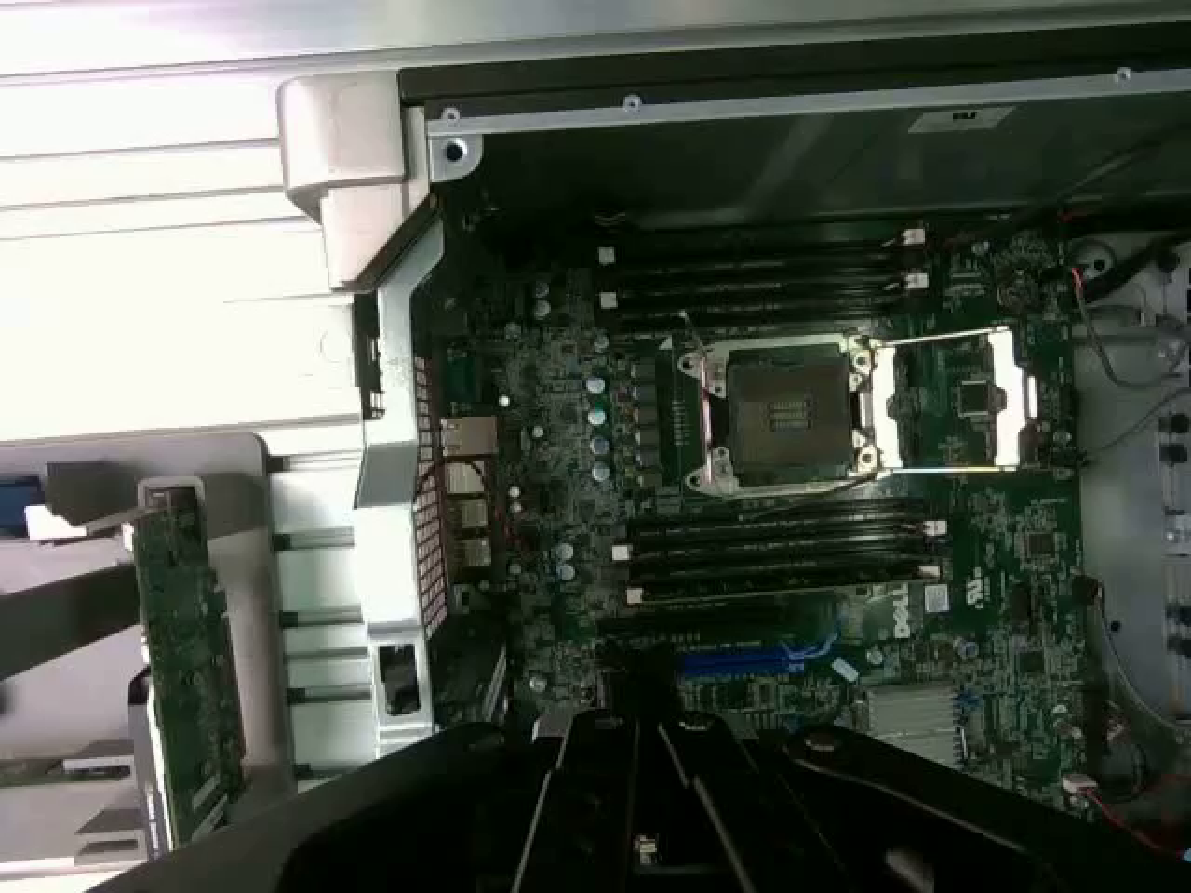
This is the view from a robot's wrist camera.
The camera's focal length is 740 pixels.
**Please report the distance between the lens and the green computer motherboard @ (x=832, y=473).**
35 centimetres.

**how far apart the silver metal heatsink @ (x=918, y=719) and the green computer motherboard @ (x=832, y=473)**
13 centimetres.

